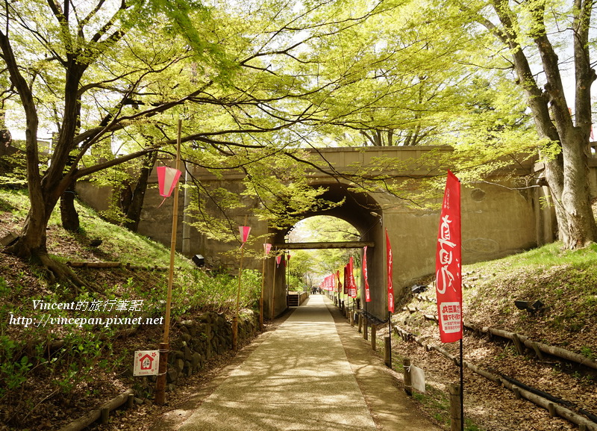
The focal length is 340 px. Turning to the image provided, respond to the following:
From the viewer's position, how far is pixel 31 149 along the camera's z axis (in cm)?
636

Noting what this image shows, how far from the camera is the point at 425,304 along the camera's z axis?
12305mm

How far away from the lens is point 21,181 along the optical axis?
29.6 feet

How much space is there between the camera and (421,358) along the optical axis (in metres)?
9.05

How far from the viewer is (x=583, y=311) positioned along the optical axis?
630cm

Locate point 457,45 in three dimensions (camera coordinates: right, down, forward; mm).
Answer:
(2566, -2729, 5547)

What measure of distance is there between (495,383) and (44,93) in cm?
1134

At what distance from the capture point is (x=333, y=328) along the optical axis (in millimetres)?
13258

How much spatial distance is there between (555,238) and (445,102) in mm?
11383

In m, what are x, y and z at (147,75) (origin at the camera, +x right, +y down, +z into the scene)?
(-2.59, -2.41, 5.91)

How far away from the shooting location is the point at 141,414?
4.35 meters

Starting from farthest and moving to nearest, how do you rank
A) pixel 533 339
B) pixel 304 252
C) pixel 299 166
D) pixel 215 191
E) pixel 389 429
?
pixel 304 252
pixel 215 191
pixel 299 166
pixel 533 339
pixel 389 429

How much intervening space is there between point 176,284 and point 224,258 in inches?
234

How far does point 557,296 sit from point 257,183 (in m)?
6.83

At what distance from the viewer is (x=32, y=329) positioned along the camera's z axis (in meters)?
3.95

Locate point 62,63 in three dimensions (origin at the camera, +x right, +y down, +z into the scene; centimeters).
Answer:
(-427, -274, 623)

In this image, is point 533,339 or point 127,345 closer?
point 127,345

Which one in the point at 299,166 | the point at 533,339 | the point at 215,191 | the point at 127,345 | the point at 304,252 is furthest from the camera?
the point at 304,252

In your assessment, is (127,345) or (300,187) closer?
(127,345)

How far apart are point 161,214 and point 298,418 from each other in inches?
527

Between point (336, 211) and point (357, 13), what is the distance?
16.2 metres

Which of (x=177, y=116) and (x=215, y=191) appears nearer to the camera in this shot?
(x=177, y=116)

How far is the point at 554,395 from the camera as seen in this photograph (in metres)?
5.21
